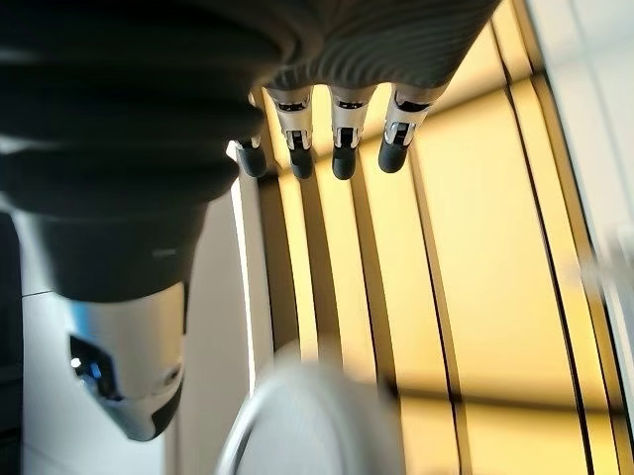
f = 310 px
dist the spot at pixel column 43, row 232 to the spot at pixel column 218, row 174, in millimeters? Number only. 29
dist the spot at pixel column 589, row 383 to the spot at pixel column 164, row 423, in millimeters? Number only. 846
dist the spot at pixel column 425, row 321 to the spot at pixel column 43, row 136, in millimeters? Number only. 853
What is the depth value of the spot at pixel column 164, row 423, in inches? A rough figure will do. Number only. 3
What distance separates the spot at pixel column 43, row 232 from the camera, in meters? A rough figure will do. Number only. 0.05
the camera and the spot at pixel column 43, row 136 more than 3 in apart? nope
